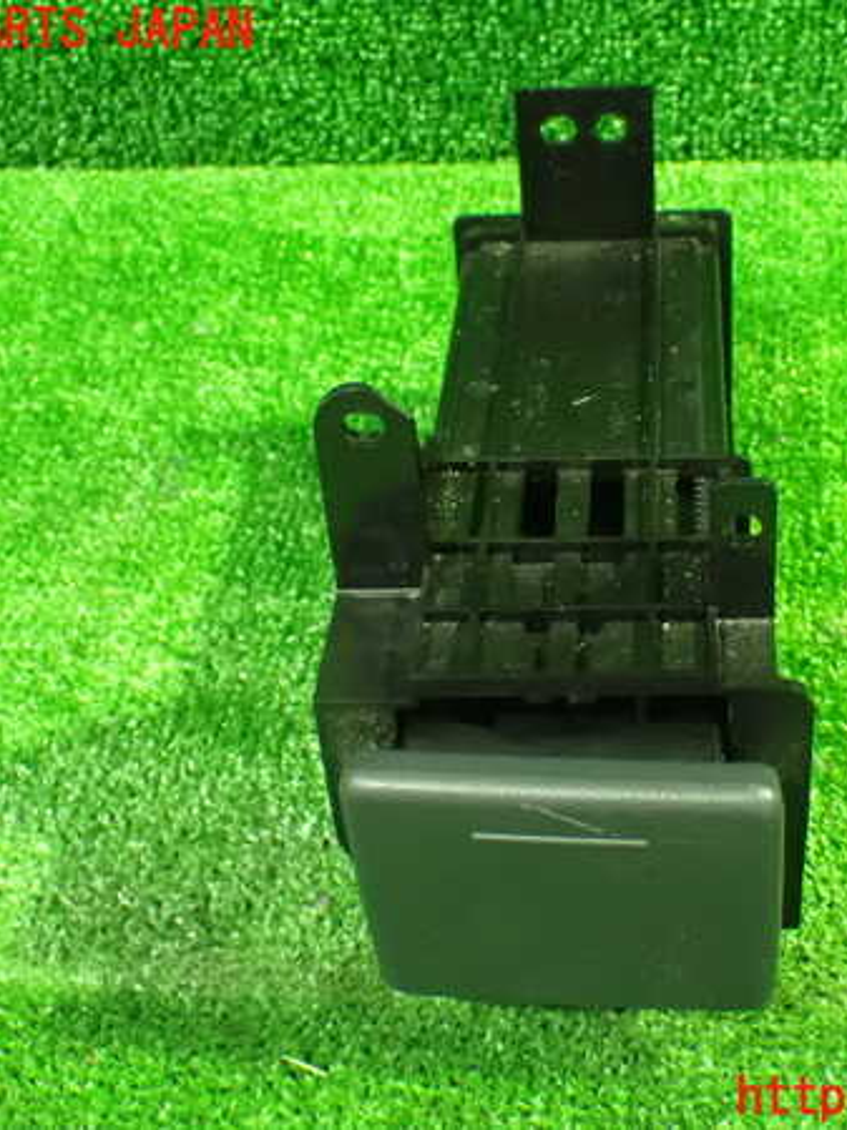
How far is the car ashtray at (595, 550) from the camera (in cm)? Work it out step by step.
Endpoints: (566, 88), (559, 1006)
Actual span ≈ 25.9 cm
Span in pixels = √((566 - 559)² + (1006 - 88)²) = 918 px
Focal length ≈ 1780 px
Distance from the camera = focal length × actual span / span in pixels = 1780 × 25.9 / 918 = 50.2 cm
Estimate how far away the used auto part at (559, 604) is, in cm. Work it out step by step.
Endpoints: (553, 87), (571, 1009)
Actual span ≈ 26.0 cm
Span in pixels = √((571 - 553)² + (1009 - 87)²) = 922 px
Distance from the camera = focal length × actual span / span in pixels = 1780 × 26.0 / 922 = 50.2 cm
